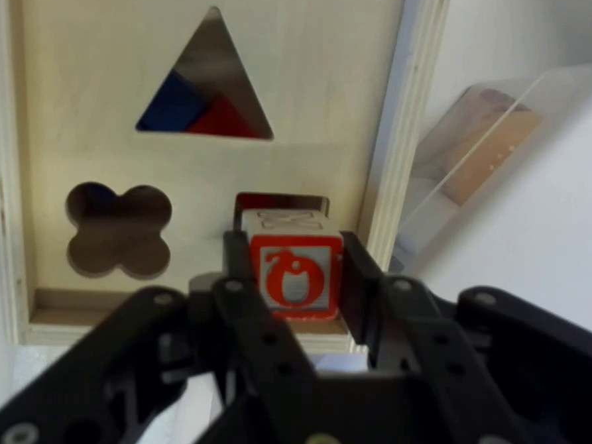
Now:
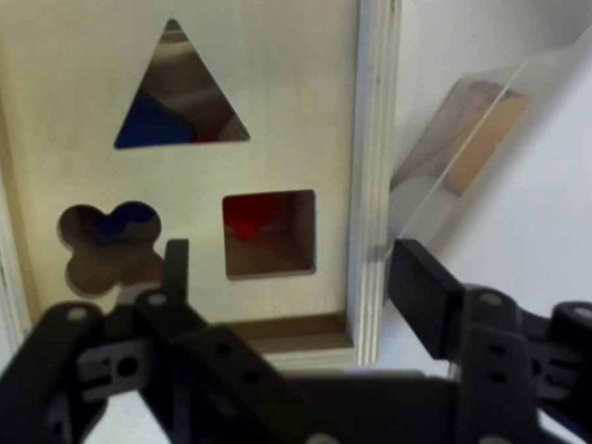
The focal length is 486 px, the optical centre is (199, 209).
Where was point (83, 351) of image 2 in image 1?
on the gripper
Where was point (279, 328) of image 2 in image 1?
hidden
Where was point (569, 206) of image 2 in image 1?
[568, 222]
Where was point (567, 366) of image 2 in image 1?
on the gripper
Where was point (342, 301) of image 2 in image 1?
hidden
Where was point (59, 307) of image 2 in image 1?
on the gripper
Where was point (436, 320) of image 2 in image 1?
on the gripper
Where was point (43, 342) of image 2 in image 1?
on the gripper
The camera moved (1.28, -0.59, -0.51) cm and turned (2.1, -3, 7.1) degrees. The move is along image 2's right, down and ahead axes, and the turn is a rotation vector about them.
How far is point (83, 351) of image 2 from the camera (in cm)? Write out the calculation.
In image 1: it moves with the camera, so can't triangulate
Depth by eye ≈ 10.4 cm
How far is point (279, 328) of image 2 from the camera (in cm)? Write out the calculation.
In image 1: hidden, so can't triangulate
Depth by eye ≈ 19.7 cm
